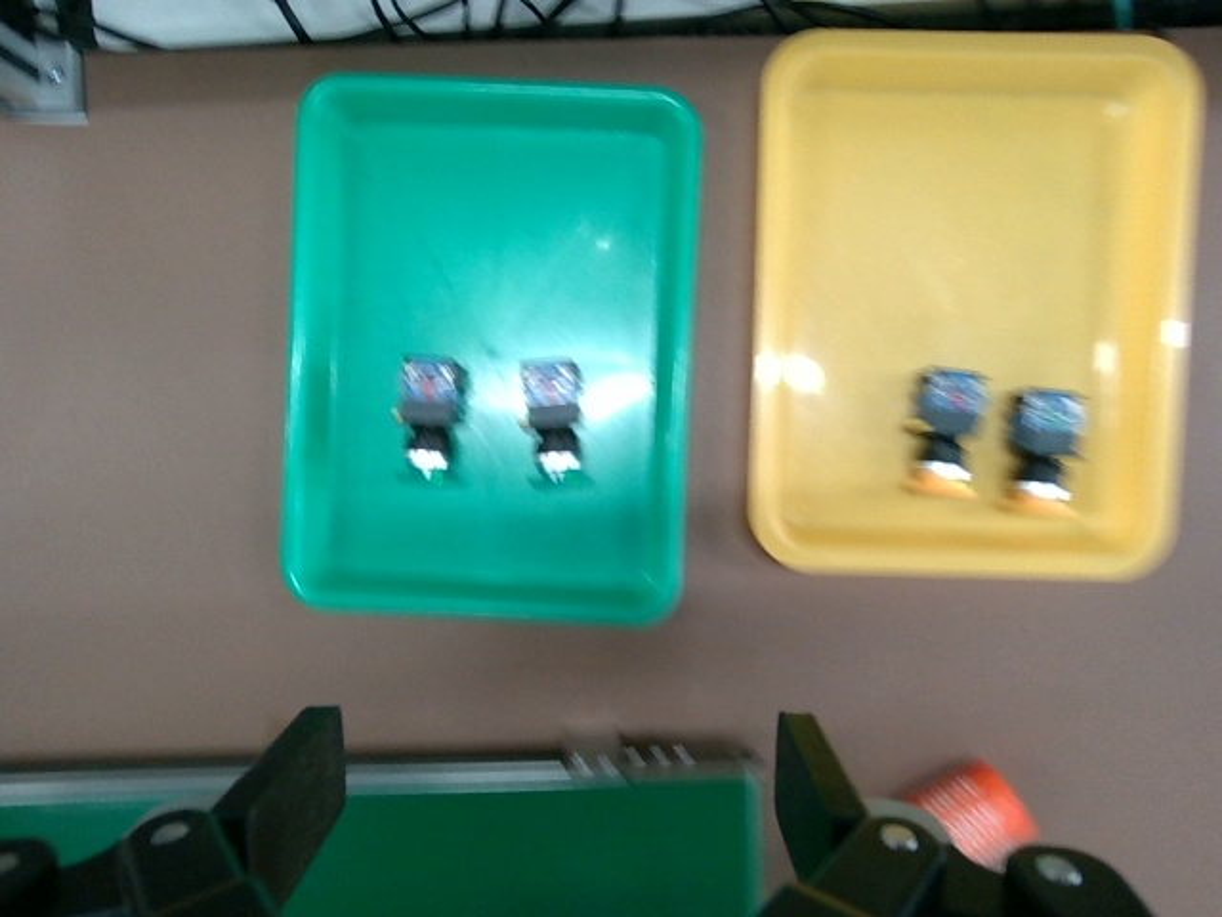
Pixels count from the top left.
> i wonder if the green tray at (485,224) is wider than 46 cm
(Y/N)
N
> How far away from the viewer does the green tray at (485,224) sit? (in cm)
about 48.4 cm
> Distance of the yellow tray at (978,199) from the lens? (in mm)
about 479 mm
